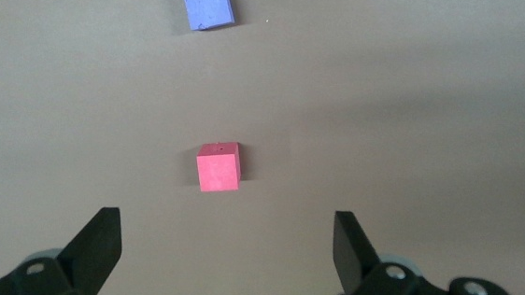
vertically in the picture, does the pink block at [219, 172] go down or up to reach the purple-blue cube at [206, 1]?
up
Quick question: if the gripper goes left, does it move away from the purple-blue cube at [206, 1]? Reply YES or NO.
NO
On which side of the pink block at [219, 172] does the gripper appear in the picture, right or left?
right
